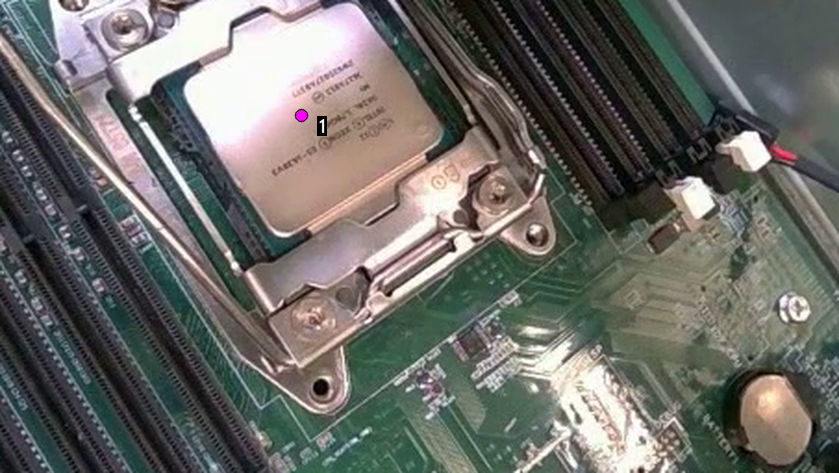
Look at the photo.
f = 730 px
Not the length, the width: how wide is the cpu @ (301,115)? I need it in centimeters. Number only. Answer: 4.3
